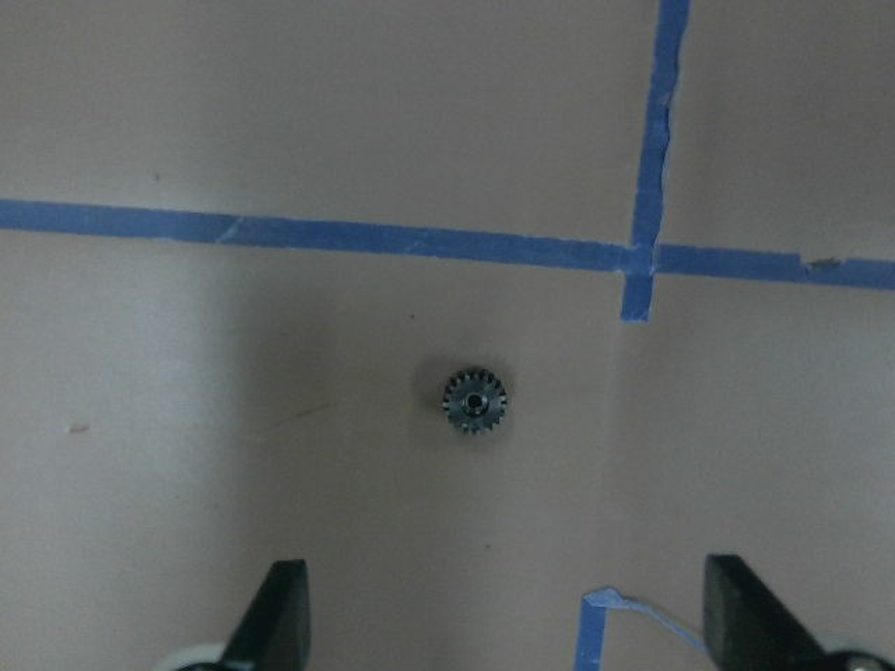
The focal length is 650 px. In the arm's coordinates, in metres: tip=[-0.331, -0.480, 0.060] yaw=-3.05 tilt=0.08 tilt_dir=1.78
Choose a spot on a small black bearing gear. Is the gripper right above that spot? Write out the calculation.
Small black bearing gear: pixel (473, 401)
Going straight down, the gripper lands at: (483, 459)
Offset right in the picture ≈ -0.004 m
Offset up in the picture ≈ 0.023 m
Picture right, in the arm's axes = (cos(yaw), sin(yaw)) = (cos(-3.05), sin(-3.05)) = (-0.996, -0.091)
Picture up, in the arm's axes = (-sin(yaw), cos(yaw)) = (0.091, -0.996)
Move = offset right * picture right + offset up * picture up = -0.004 * (-0.996, -0.091) + 0.023 * (0.091, -0.996) = (0.006, -0.023) m
New position = tip + move = (-0.331, -0.480) + (0.006, -0.023) = (-0.325, -0.503) m
Length of the move = sqrt(0.006^2 + (-0.023)^2) = 0.024 m
Lined up (within 0.02 m)? 0.024 >= 0.02, so no
